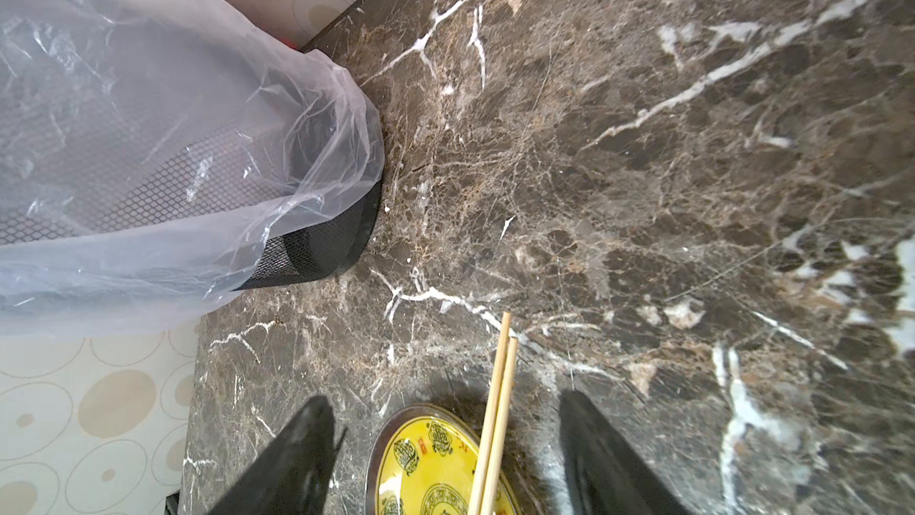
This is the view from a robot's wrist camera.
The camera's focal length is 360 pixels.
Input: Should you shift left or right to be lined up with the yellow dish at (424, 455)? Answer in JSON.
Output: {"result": "left"}
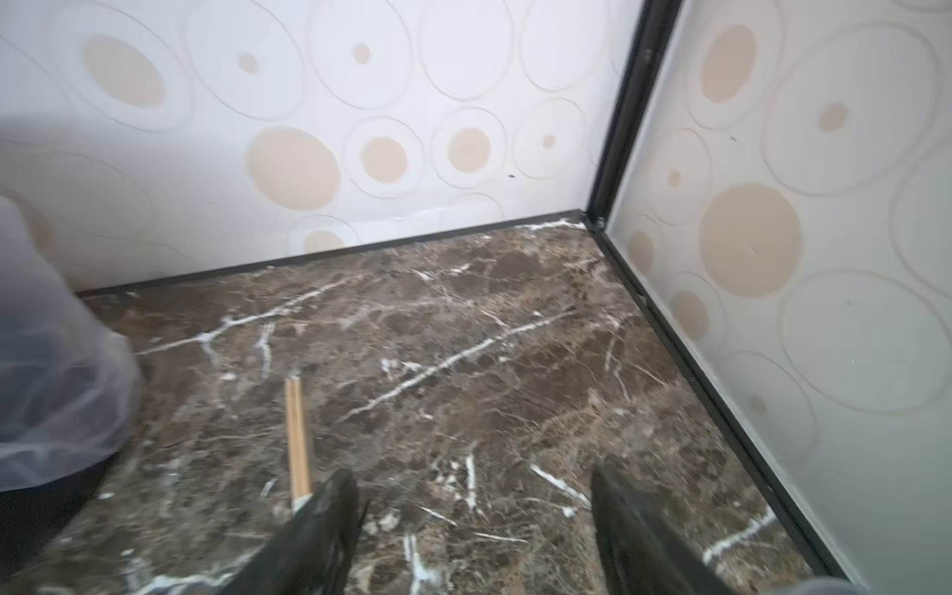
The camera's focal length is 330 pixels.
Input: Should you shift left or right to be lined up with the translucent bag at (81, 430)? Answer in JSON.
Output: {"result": "left"}
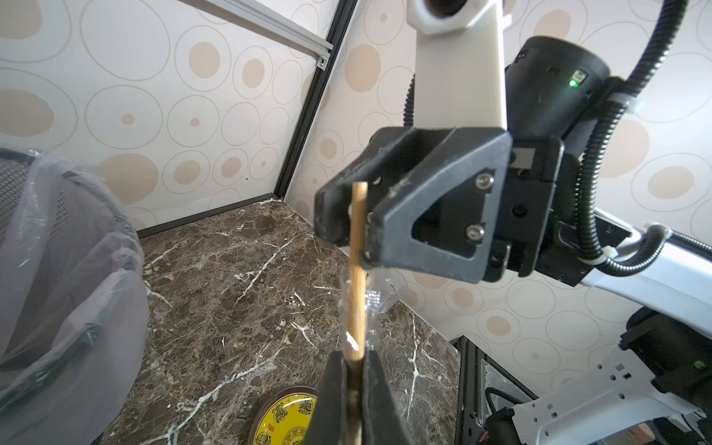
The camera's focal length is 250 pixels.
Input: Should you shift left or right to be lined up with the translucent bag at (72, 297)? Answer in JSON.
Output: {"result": "left"}
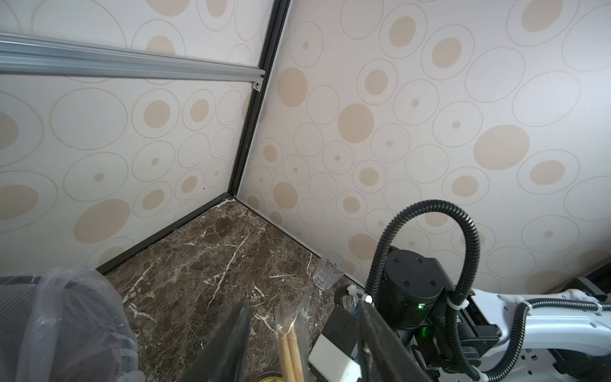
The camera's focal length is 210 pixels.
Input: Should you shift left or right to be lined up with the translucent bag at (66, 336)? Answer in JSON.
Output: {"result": "left"}
